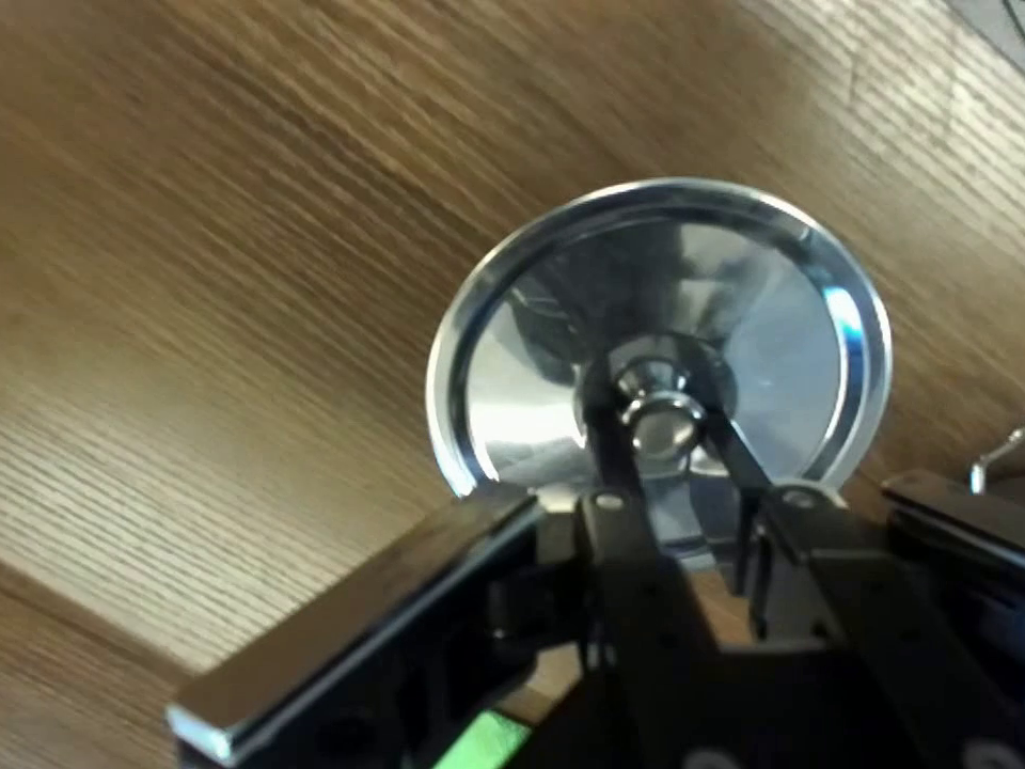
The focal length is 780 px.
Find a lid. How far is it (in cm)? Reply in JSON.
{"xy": [671, 265], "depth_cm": 16.5}
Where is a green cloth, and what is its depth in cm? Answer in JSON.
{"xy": [500, 738], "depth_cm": 25.9}
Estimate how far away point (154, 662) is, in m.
0.262
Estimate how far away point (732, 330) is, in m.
0.170
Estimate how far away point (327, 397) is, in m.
0.224
